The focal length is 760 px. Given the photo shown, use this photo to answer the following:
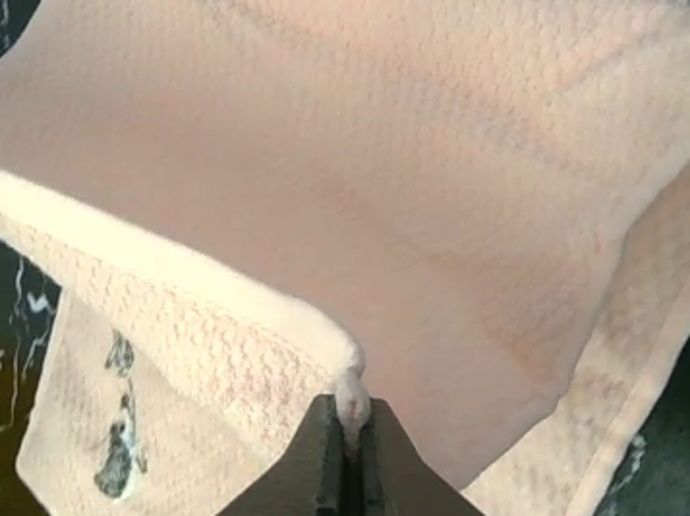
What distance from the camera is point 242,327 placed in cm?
15.8

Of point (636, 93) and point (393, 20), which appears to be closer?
point (636, 93)

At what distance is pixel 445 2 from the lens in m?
0.23

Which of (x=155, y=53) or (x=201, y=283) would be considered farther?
(x=155, y=53)

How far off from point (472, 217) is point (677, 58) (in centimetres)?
6.7

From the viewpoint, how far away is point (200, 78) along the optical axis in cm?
27.8

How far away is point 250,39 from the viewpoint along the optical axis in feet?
0.88

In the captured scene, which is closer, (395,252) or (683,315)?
(683,315)

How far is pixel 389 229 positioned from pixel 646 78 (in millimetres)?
82

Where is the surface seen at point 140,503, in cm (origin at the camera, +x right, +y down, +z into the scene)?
(-9.1, 10.8, 32.8)

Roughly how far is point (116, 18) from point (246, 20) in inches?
2.29

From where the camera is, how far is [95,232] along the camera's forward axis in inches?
7.23

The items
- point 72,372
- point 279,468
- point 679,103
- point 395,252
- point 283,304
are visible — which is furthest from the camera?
point 72,372

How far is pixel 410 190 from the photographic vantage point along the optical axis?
9.11 inches

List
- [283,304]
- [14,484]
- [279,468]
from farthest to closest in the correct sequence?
[14,484] → [283,304] → [279,468]

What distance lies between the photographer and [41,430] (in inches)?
14.62

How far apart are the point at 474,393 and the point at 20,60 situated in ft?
0.72

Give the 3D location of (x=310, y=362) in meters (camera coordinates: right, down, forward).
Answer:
(-0.006, 0.020, 0.141)

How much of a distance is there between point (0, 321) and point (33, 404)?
0.05 metres

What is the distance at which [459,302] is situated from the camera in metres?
0.21

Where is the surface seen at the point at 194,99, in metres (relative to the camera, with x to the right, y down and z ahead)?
(-0.054, -0.056, 0.278)

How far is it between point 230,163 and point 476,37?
92mm

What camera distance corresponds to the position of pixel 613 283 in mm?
205
